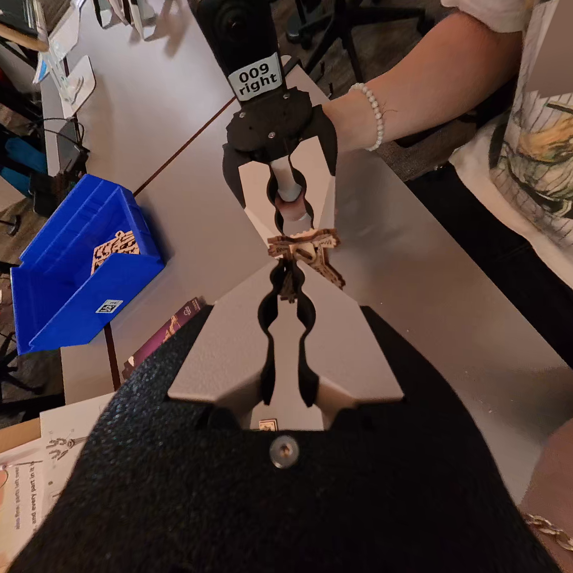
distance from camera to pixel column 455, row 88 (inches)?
10.3 inches, roughly.
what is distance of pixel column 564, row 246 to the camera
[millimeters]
Around 256 millimeters.
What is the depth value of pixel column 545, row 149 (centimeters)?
Estimated at 21.4 centimeters.
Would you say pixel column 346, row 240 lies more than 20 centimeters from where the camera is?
Yes.
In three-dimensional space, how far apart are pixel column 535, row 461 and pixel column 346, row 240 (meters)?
About 0.283 meters.
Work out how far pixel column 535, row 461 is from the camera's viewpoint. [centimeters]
It's 21.4 centimeters away.
